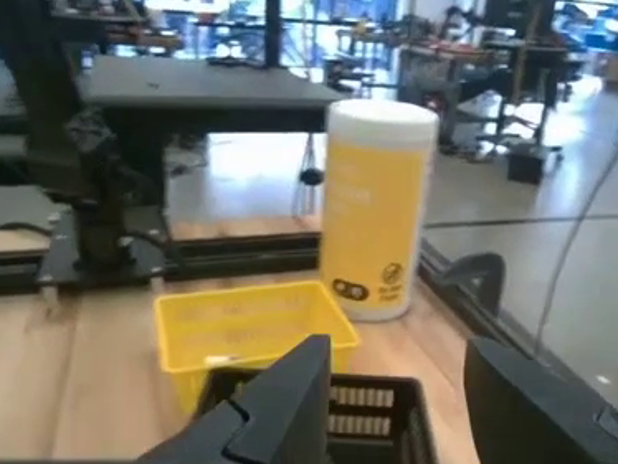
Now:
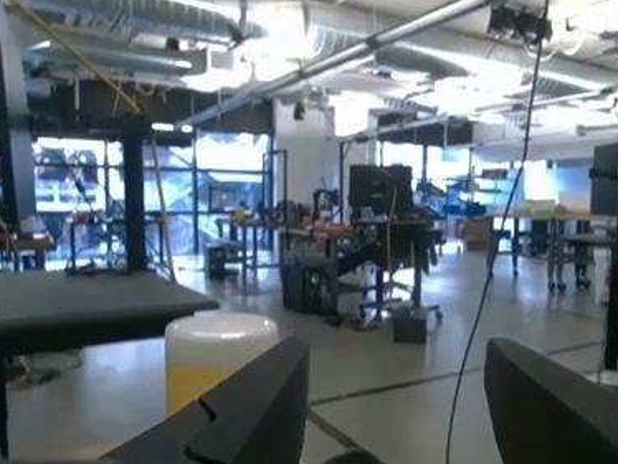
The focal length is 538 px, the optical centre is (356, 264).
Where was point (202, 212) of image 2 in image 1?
[322, 21]
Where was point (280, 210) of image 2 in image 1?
[404, 25]
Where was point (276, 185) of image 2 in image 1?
out of view
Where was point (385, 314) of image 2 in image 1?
[502, 149]
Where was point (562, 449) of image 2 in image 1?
on the gripper
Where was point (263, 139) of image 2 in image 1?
out of view
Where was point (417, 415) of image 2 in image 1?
[520, 253]
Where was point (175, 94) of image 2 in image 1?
out of view
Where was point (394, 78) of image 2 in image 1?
out of view
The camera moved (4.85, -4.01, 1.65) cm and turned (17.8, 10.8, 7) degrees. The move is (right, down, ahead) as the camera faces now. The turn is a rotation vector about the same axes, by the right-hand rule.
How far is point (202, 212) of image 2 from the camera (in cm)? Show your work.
Match in image 1: (322, 21)
Lens distortion: small
Corrected for the turn = (322, 21) rotated by (-17.8, -10.8, -7) degrees = (206, 210)
Disparity in x = 206 − 202 = 4 px, too small to triangulate
Estimated depth ≈ 510.6 cm
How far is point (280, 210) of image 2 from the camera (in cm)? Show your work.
Match in image 1: (404, 25)
Lens distortion: small
Corrected for the turn = (404, 25) rotated by (-17.8, -10.8, -7) degrees = (284, 208)
Disparity in x = 284 − 280 = 4 px, too small to triangulate
Estimated depth ≈ 514.1 cm
